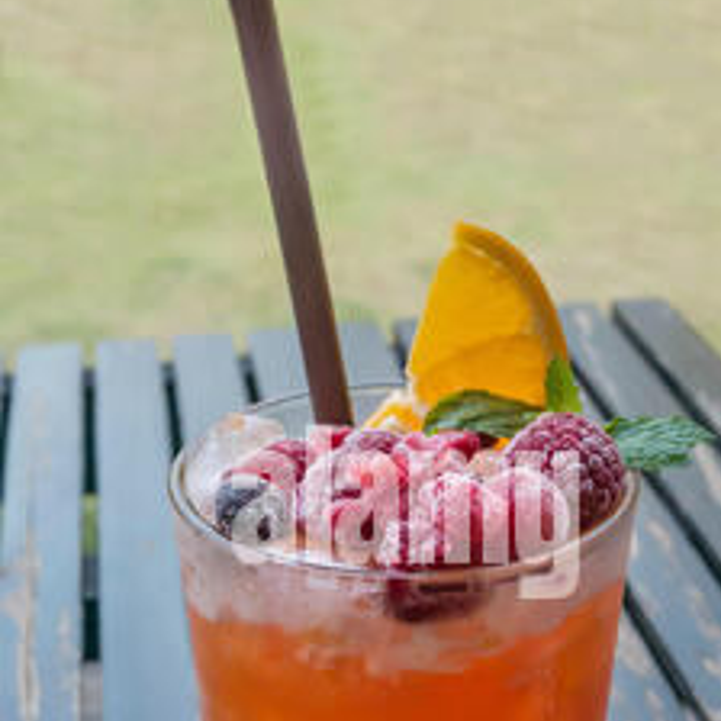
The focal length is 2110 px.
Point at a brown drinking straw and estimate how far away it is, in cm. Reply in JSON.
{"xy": [288, 188], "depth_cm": 41.7}
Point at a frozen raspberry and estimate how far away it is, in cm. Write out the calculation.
Pixel: (587, 461)
Endpoints: (526, 426), (619, 497)
Span in pixels = √((619 - 526)² + (497 - 426)²) = 117 px
Physical span ≈ 2.1 cm
Distance = focal length × physical span / span in pixels = 2110 × 2.1 / 117 = 37.9 cm
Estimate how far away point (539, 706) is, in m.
0.40
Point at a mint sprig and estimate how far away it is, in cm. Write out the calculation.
Pixel: (564, 400)
Endpoints: (436, 403), (712, 439)
Span in pixels = √((712 - 436)² + (439 - 403)²) = 278 px
Physical span ≈ 5.6 cm
Distance = focal length × physical span / span in pixels = 2110 × 5.6 / 278 = 42.5 cm
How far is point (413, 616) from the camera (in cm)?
37.5
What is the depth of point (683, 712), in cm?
54.3
